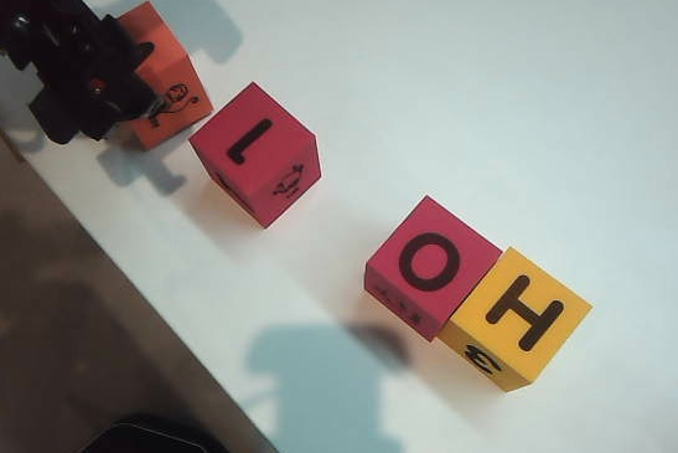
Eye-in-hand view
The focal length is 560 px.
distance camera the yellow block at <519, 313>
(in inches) 10.9
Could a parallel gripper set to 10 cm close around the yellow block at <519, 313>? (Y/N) Y
